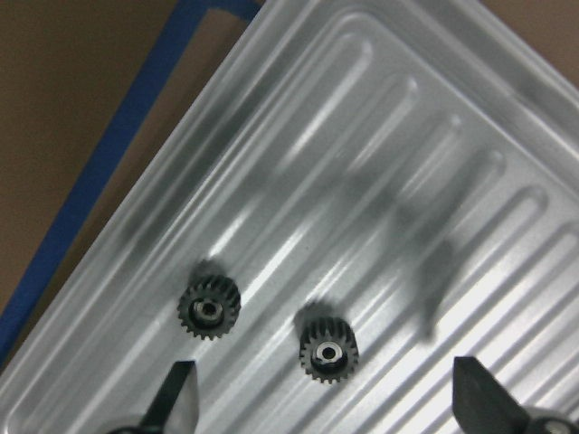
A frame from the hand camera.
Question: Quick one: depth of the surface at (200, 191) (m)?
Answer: 0.153 meters

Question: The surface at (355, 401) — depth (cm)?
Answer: 16.8 centimeters

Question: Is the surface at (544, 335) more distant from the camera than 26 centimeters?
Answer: no

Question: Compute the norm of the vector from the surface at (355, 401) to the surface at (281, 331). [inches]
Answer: 1.7 inches

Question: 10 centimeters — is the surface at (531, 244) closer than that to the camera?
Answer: no

